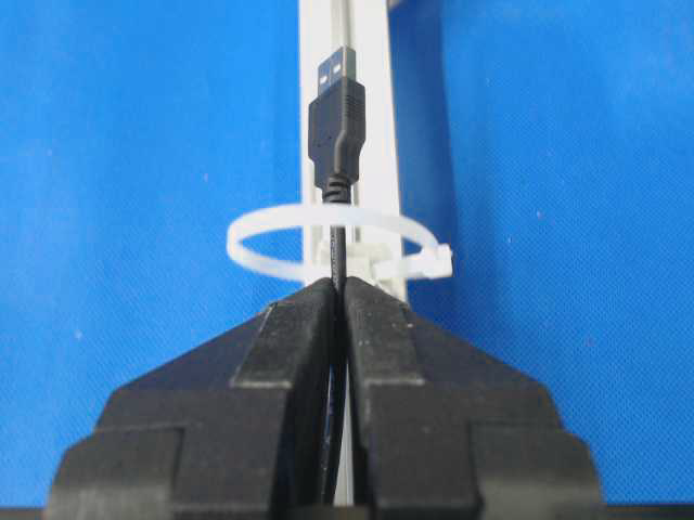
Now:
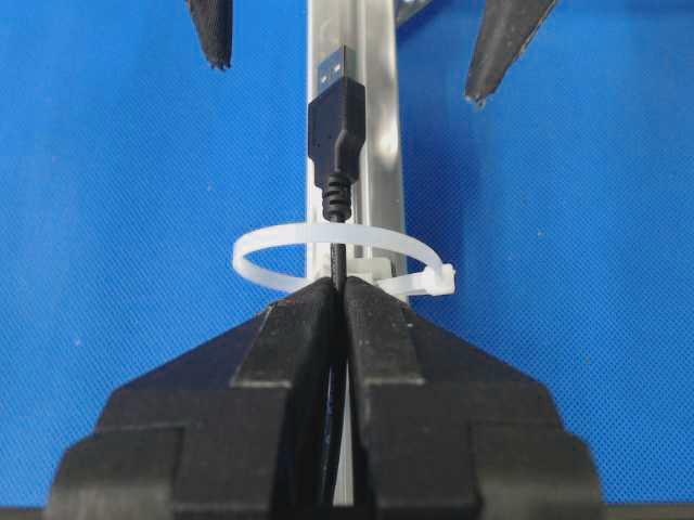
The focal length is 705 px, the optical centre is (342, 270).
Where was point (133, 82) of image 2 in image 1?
[128, 74]
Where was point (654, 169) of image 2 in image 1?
[652, 147]
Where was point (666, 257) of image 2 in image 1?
[666, 235]
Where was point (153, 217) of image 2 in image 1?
[151, 208]
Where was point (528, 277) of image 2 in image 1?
[528, 259]
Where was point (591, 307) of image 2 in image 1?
[591, 287]
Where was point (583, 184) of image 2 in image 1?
[581, 164]
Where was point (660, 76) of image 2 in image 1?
[657, 54]
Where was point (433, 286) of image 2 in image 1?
[430, 269]
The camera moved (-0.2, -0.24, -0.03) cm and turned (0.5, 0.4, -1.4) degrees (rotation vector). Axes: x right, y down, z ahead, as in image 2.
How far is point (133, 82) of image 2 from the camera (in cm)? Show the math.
Same point in image 1: (128, 74)
Lens distortion: small
Without the rotation = (128, 74) rotated by (-0.5, -0.4, 1.4) degrees = (128, 75)
Disparity in y = 75 - 82 = -7 px, too small to triangulate
Estimated depth: about 26.2 cm
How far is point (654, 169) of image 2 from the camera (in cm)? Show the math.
Same point in image 1: (652, 147)
Lens distortion: small
Without the rotation = (652, 147) rotated by (-0.5, -0.4, 1.4) degrees = (649, 161)
Disparity in y = 161 - 169 = -8 px, too small to triangulate
Estimated depth: about 24.8 cm
